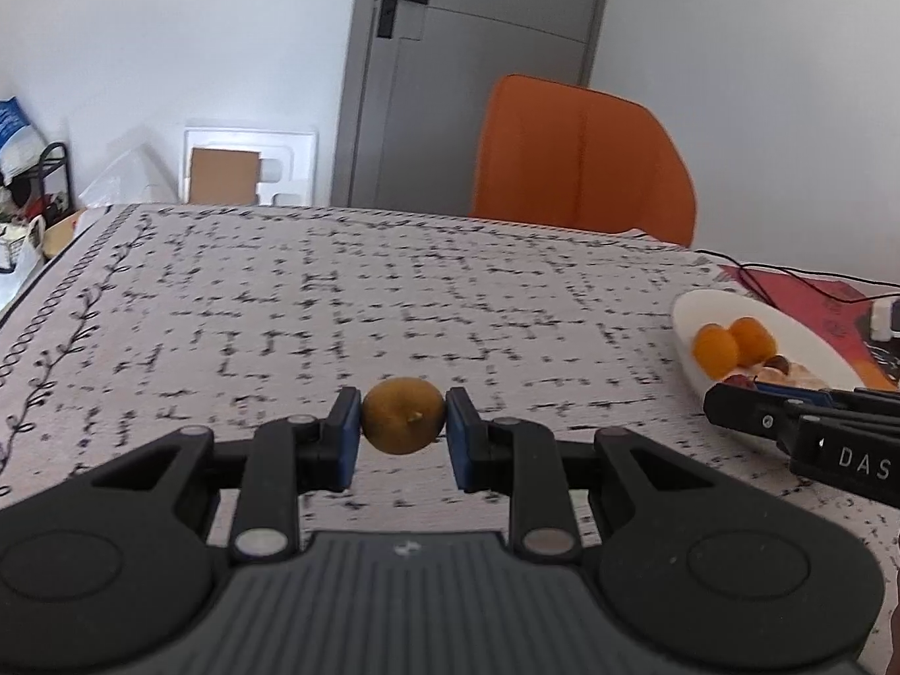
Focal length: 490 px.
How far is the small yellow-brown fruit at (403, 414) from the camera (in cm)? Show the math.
Physical size ≈ 2.2 cm
Edges: (403, 378), (403, 454)
Apparent size = 454 - 378 = 76 px
Depth = focal length · physical size / apparent size = 490 · 2.2 / 76 = 14.2 cm
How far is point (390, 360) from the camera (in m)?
0.291
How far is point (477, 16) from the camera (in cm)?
149.9
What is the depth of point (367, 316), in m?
0.331
